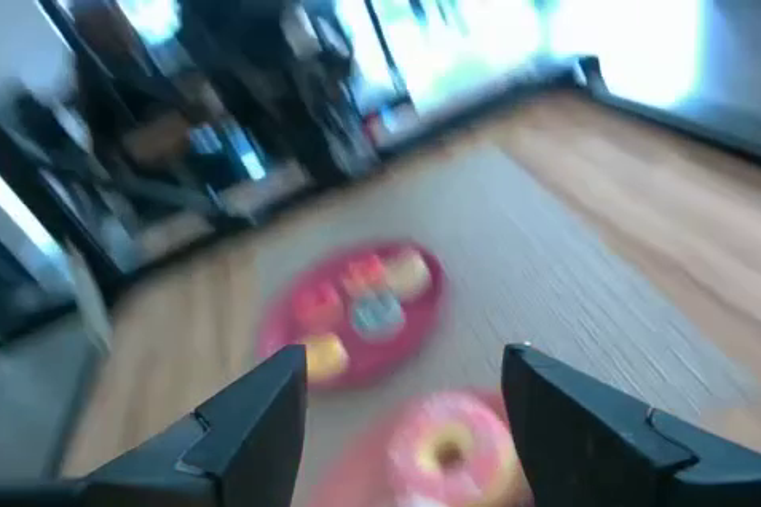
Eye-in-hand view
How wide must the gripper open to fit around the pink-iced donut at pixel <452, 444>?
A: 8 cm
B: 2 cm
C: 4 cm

A

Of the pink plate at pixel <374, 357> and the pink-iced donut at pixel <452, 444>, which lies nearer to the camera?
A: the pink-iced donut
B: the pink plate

A

